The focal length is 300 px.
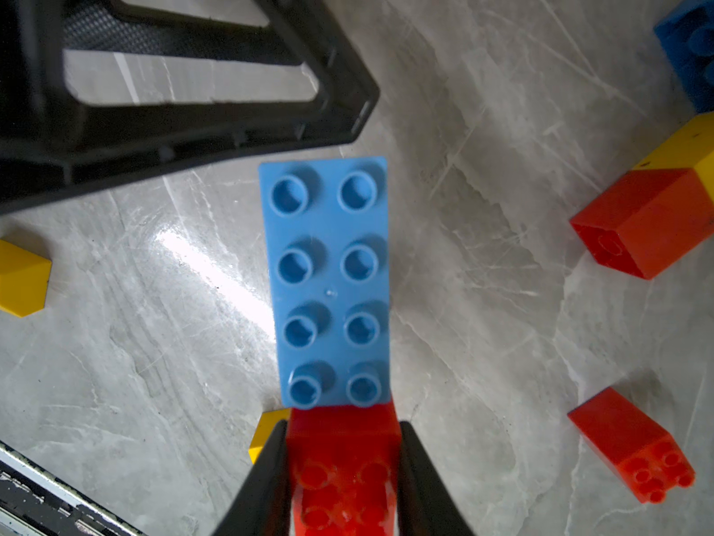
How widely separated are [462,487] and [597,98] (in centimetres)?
23.9

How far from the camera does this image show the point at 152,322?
0.181 m

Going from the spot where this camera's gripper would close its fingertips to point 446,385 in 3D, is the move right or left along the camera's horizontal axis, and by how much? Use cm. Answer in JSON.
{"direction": "right", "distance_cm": 6.1}

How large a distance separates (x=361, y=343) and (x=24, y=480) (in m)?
0.300

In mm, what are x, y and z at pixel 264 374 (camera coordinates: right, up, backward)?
(-60, -64, -192)

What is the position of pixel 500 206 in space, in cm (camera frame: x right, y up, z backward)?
(7.9, 3.2, -17.1)

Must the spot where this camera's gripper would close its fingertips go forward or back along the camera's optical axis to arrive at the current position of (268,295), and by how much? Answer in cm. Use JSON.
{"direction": "forward", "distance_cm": 8.4}

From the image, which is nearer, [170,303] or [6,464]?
[170,303]

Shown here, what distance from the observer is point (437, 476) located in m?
0.073

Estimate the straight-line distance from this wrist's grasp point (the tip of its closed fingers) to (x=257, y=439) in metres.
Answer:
0.109

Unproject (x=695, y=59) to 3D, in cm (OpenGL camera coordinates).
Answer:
(16.3, 9.4, -15.2)

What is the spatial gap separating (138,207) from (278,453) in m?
0.155

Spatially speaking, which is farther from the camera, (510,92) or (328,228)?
(510,92)

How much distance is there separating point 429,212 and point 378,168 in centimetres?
10.4

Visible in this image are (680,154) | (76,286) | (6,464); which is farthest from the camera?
(6,464)

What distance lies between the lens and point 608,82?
15.8 cm

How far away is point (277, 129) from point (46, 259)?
193mm

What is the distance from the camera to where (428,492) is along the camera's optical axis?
0.224ft

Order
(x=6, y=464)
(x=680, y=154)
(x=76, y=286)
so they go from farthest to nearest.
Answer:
(x=6, y=464) → (x=76, y=286) → (x=680, y=154)

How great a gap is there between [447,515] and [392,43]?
17.5cm

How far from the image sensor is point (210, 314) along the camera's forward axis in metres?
0.181

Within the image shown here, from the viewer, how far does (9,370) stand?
186 millimetres

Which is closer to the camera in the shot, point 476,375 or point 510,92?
point 510,92

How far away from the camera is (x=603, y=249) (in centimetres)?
16.6

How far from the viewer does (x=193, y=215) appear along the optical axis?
0.547 ft

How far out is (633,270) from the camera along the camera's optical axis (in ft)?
0.507

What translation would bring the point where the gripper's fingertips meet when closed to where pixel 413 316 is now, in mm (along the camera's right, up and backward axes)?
(38, 23, -90)
